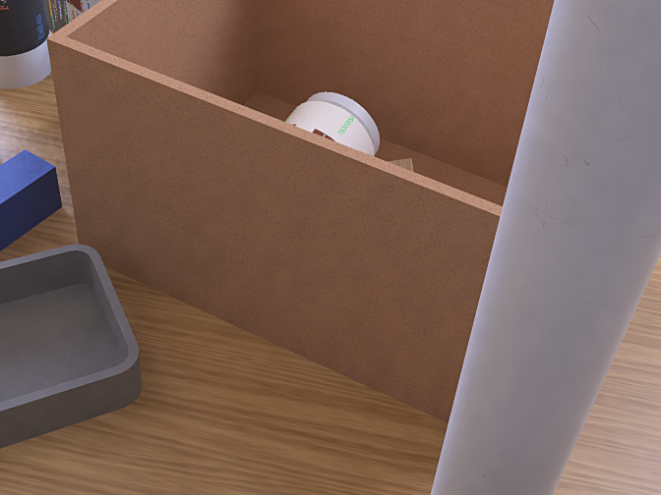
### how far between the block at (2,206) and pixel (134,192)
My estimate is 13.9 cm.

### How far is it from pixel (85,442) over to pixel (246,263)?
Approximately 17.7 cm.

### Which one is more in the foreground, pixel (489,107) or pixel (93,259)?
That's pixel (93,259).

